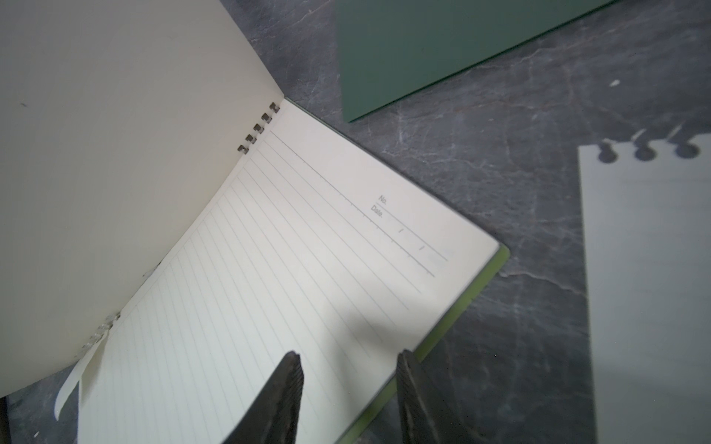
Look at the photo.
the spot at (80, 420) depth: 18.0 centimetres
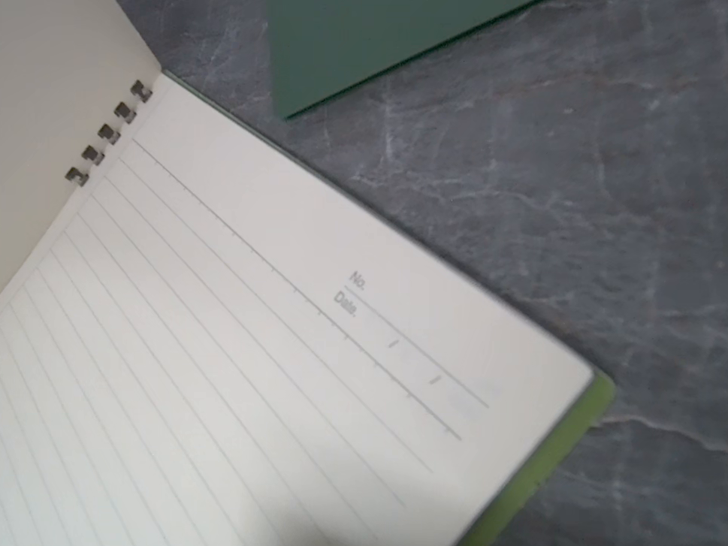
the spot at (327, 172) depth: 14.7 centimetres
